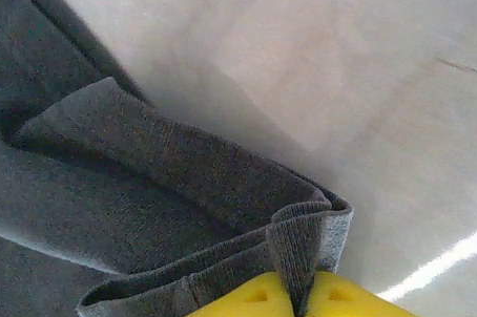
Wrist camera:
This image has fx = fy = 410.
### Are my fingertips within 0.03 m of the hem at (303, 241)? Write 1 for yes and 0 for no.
1

